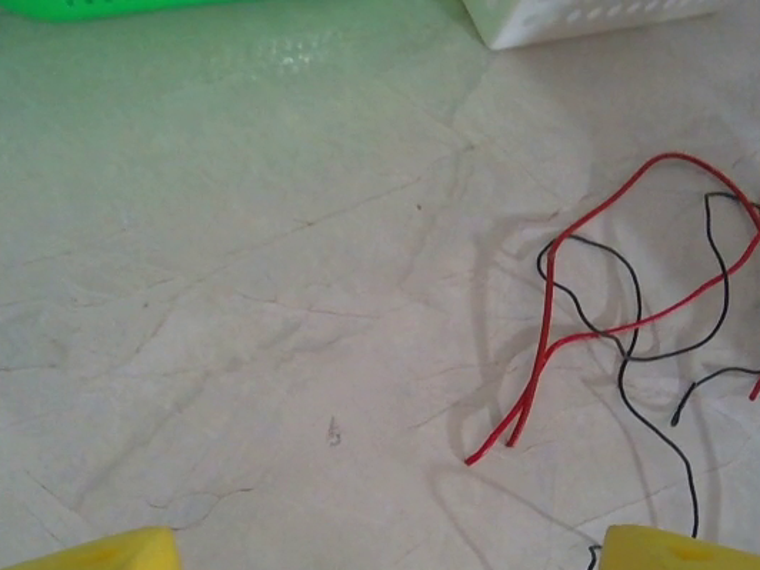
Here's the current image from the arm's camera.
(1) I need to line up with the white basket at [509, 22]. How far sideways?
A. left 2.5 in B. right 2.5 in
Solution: B.
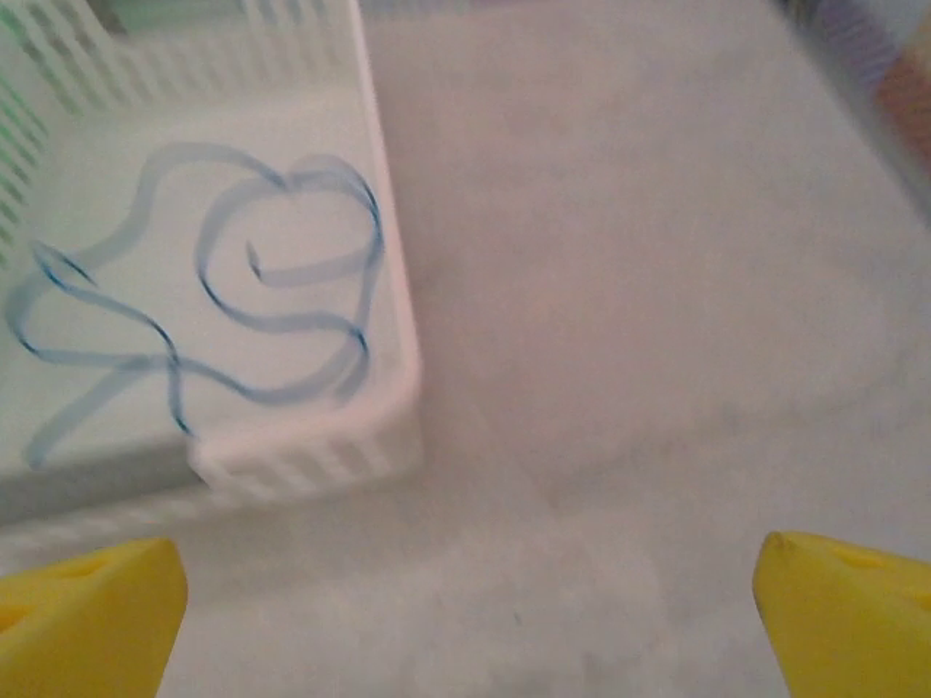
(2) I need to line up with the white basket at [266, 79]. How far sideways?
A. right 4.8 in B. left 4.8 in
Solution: B.
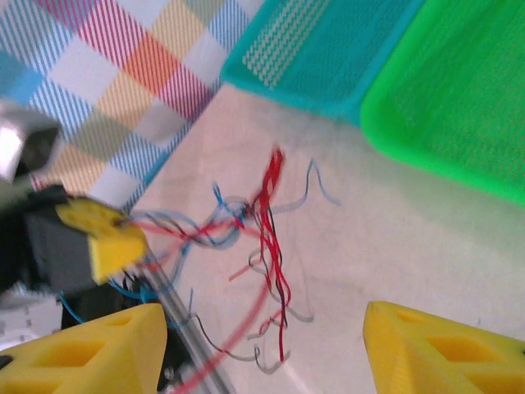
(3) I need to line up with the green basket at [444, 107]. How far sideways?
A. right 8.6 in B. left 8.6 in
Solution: A.
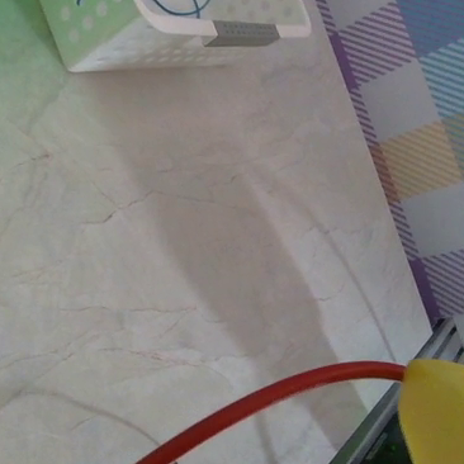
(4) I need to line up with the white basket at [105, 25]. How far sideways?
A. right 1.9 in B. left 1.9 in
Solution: B.
